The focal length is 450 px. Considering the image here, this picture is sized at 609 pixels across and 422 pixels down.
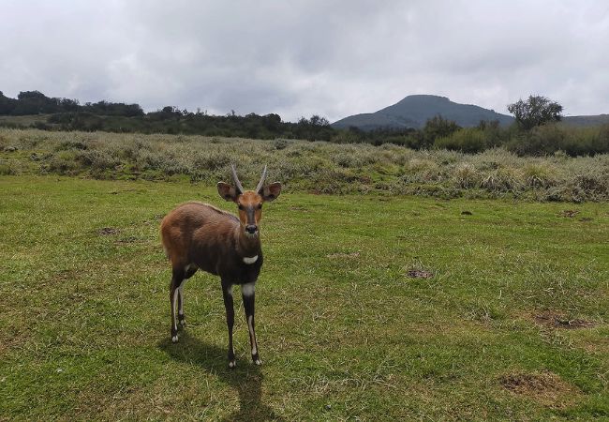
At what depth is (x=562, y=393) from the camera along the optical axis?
5695 mm

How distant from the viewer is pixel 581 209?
18375mm

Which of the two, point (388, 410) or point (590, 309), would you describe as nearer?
point (388, 410)

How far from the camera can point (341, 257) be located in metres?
10.9

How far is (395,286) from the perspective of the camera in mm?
9133

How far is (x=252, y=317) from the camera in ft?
20.2

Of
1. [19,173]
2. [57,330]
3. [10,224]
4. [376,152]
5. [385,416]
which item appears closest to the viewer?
[385,416]

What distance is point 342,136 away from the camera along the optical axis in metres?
61.3

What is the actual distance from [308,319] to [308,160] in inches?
845

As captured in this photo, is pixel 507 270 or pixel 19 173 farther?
pixel 19 173

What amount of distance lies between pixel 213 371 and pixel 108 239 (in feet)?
23.2

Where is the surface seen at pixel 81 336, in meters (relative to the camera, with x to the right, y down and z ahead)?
(-3.42, 1.92, 6.90)

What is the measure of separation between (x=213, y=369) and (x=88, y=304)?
317 centimetres

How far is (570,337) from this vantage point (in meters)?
7.03

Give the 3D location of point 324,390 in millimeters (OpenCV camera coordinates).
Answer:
(255, 2274, 5699)

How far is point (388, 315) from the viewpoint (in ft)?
25.8

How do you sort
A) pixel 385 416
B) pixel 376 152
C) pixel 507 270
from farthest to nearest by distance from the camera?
pixel 376 152, pixel 507 270, pixel 385 416

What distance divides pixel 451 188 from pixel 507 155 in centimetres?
1137

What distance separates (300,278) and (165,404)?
14.6 ft

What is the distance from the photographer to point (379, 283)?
9.30m

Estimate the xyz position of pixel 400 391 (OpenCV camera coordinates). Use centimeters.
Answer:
(122, 229, 571)

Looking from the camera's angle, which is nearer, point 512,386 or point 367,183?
point 512,386

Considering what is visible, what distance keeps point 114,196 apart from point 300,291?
12569 mm
